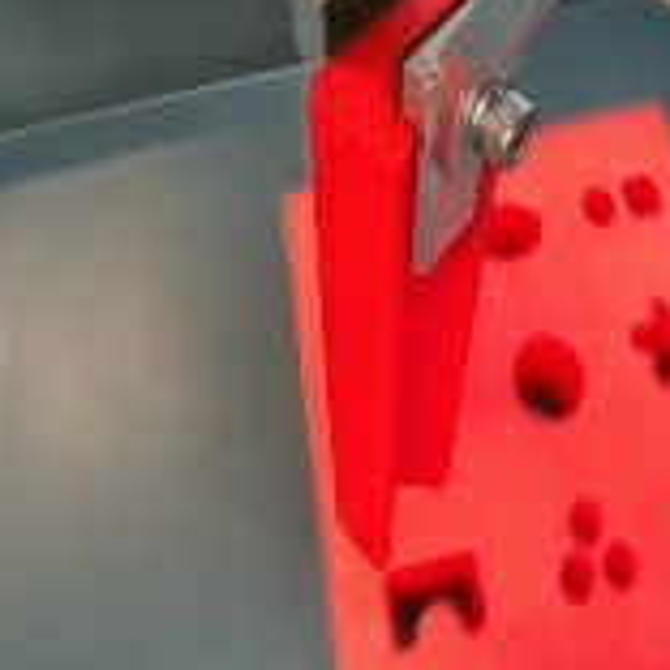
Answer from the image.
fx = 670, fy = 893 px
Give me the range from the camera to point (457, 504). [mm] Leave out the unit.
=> 314
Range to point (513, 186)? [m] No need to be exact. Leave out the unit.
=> 0.37
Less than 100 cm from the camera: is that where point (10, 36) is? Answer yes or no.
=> Yes
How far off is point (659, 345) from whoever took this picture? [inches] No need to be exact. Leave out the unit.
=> 14
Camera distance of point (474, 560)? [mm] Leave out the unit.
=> 304
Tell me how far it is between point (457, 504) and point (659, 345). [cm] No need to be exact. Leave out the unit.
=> 13
